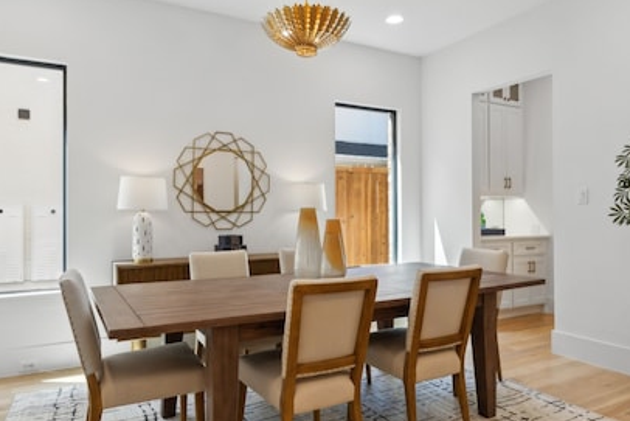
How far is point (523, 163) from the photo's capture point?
5699 millimetres

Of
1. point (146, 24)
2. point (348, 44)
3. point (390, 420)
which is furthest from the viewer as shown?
point (348, 44)

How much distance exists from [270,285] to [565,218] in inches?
101

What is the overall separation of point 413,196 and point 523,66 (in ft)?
5.75

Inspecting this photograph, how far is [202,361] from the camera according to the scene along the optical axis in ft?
7.81

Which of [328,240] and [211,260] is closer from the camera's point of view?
[328,240]

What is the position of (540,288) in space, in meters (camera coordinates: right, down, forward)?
(2.60, 0.90, 5.63)

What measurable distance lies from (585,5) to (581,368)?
2.74m

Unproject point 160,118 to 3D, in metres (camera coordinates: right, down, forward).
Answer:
(-1.28, -0.76, 4.06)

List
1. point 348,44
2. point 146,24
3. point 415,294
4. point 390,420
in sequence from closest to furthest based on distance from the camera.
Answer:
point 415,294, point 390,420, point 146,24, point 348,44

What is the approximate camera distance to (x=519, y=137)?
5623 millimetres

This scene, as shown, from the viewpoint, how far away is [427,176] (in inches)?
213

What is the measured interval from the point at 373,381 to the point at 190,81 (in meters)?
2.82

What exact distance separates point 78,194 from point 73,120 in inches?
22.4

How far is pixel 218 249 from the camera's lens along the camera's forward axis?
13.5 ft

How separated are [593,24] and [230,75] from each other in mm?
2941

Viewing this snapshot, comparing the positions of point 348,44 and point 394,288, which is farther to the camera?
point 348,44

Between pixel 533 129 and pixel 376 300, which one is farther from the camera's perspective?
pixel 533 129

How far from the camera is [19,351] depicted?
11.5 ft

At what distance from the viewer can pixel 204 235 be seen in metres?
4.26

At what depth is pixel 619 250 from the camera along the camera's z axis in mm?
3526

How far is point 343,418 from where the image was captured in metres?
2.72

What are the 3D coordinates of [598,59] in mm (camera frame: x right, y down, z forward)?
(2119, -1124, 3664)
